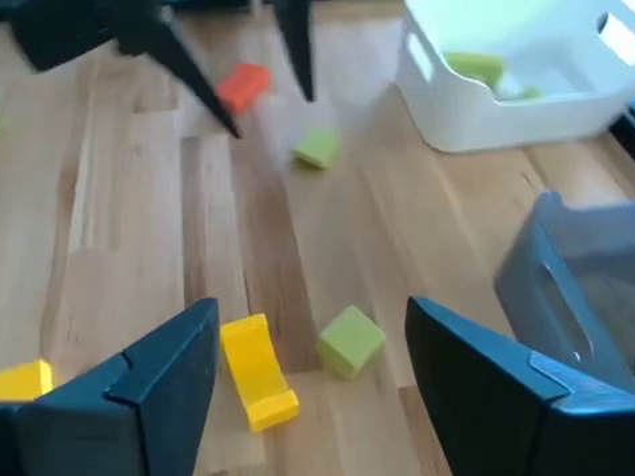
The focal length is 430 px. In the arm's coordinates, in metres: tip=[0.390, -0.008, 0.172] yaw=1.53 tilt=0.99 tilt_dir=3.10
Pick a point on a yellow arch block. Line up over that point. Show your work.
Yellow arch block: at (270, 399)
Going straight down, the gripper lands at: (294, 454)
Error right in the image ≈ -0.014 m
Error up in the image ≈ 0.026 m
Image right, in the arm's axes = (cos(yaw), sin(yaw)) = (cos(1.53), sin(1.53)) = (0.041, 0.999)
Image up, in the arm's axes = (-sin(yaw), cos(yaw)) = (-0.999, 0.041)
Move = error right × image right + error up × image up = -0.014 × (0.041, 0.999) + 0.026 × (-0.999, 0.041) = (-0.027, -0.013) m
Goal = tip + move = (0.390, -0.008) + (-0.027, -0.013) = (0.363, -0.021) m
Distance to move = √((-0.027)² + (-0.013)²) = 0.030 m
Lined up before moving (within 0.02 m)? 0.030 ≥ 0.02, so no
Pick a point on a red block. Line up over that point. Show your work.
Red block: at (246, 84)
Going straight down, the gripper lands at: (294, 454)
Error right in the image ≈ -0.042 m
Error up in the image ≈ 0.330 m
Image right, in the arm's axes = (cos(yaw), sin(yaw)) = (cos(1.53), sin(1.53)) = (0.041, 0.999)
Image up, in the arm's axes = (-sin(yaw), cos(yaw)) = (-0.999, 0.041)
Move = error right × image right + error up × image up = -0.042 × (0.041, 0.999) + 0.330 × (-0.999, 0.041) = (-0.331, -0.028) m
Goal = tip + move = (0.390, -0.008) + (-0.331, -0.028) = (0.059, -0.036) m
Distance to move = √((-0.331)² + (-0.028)²) = 0.332 m
Lined up before moving (within 0.02 m)? 0.332 ≥ 0.02, so no
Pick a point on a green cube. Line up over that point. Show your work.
Green cube: at (350, 344)
Going straight down, the gripper lands at: (294, 454)
Error right in the image ≈ 0.035 m
Error up in the image ≈ 0.055 m
Image right, in the arm's axes = (cos(yaw), sin(yaw)) = (cos(1.53), sin(1.53)) = (0.041, 0.999)
Image up, in the arm's axes = (-sin(yaw), cos(yaw)) = (-0.999, 0.041)
Move = error right × image right + error up × image up = 0.035 × (0.041, 0.999) + 0.055 × (-0.999, 0.041) = (-0.054, 0.037) m
Goal = tip + move = (0.390, -0.008) + (-0.054, 0.037) = (0.336, 0.029) m
Distance to move = √((-0.054)² + 0.037²) = 0.065 m
Lined up before moving (within 0.02 m)? 0.065 ≥ 0.02, so no
